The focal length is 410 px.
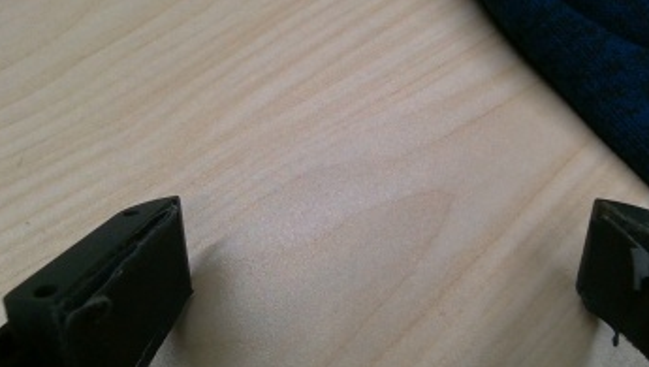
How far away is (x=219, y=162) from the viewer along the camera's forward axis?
0.118 metres

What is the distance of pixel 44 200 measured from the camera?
115mm

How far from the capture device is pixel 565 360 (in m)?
0.089

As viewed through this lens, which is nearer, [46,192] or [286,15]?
[46,192]

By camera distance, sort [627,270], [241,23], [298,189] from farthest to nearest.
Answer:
1. [241,23]
2. [298,189]
3. [627,270]

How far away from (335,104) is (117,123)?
66 mm

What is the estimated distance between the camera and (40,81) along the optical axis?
0.445 feet

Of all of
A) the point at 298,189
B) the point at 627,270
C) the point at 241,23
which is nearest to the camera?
the point at 627,270

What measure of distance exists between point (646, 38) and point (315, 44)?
0.315 feet

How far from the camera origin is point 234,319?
0.320ft

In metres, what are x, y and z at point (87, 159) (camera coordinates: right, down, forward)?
(-0.068, -0.007, 0.121)

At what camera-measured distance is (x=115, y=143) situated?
0.403 ft

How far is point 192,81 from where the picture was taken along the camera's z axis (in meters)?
0.132

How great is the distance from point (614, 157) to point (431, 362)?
7.9 cm

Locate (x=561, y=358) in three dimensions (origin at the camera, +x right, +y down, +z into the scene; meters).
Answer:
(0.054, 0.040, 0.089)

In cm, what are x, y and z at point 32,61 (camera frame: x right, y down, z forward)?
(-9.5, -4.0, 14.0)

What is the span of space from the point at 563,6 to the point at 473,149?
0.049 meters

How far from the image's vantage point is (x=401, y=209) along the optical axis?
0.108 metres

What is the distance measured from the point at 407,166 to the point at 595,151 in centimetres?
5.5

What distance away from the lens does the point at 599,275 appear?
7.8 cm

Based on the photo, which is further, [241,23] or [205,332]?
[241,23]

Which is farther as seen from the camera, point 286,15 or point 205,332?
point 286,15

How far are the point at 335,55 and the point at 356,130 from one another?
3.0 centimetres
